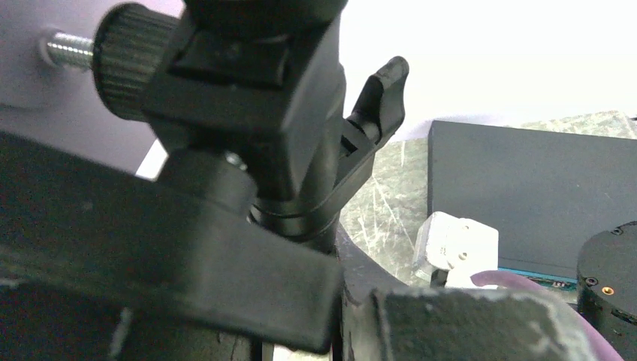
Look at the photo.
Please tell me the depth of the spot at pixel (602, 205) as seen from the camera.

~526 millimetres

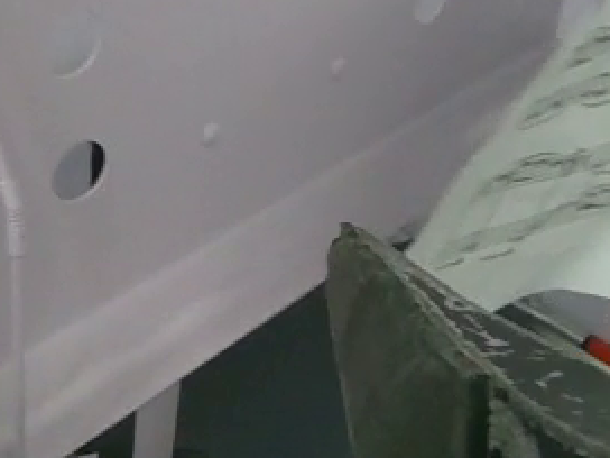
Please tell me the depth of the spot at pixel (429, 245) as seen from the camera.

~333 millimetres

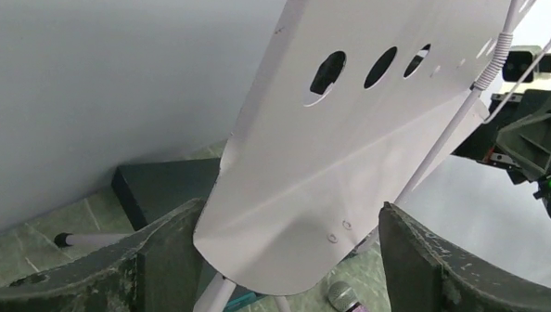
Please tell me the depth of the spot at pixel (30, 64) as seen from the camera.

~432 millimetres

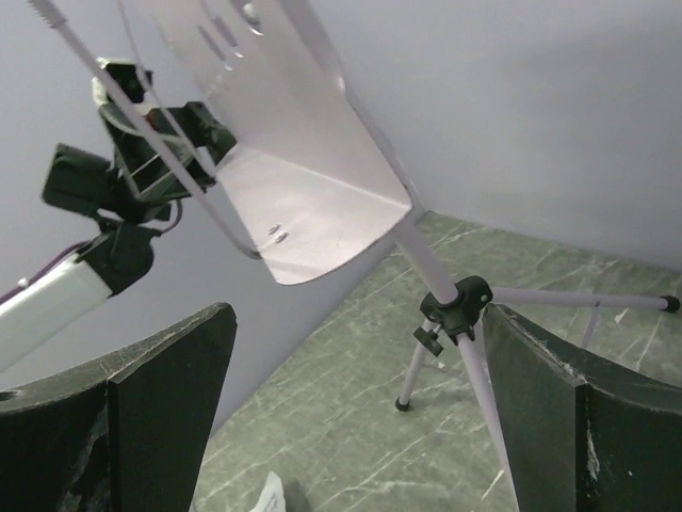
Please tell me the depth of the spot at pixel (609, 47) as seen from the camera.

~430 millimetres

